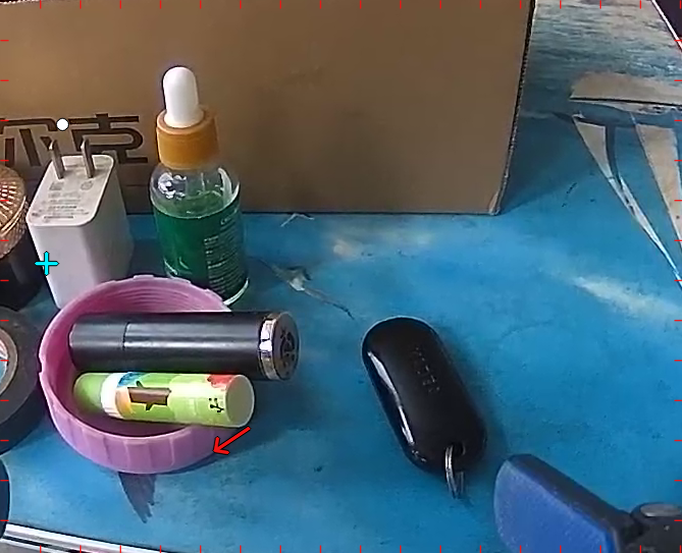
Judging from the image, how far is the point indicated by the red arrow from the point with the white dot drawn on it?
approx. 16.2 cm

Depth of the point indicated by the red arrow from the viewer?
approx. 25.9 cm

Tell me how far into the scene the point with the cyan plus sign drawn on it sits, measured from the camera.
approx. 29.3 cm

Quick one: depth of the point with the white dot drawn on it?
approx. 31.9 cm

